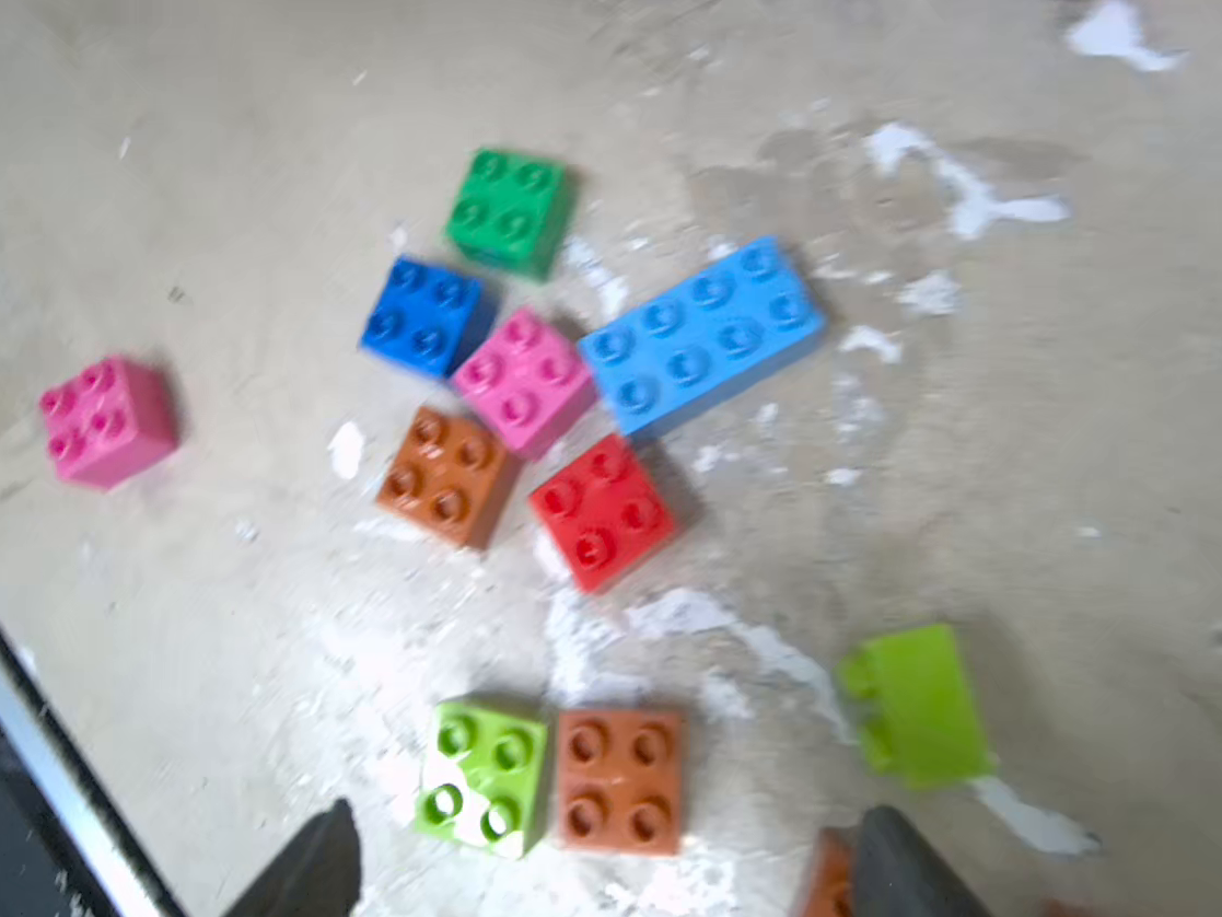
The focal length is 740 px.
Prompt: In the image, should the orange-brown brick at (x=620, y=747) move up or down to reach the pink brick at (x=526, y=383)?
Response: up

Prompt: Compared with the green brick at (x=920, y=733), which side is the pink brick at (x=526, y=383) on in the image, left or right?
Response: left

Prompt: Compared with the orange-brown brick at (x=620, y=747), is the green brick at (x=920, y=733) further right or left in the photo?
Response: right

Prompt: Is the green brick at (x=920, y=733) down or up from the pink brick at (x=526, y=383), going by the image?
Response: down

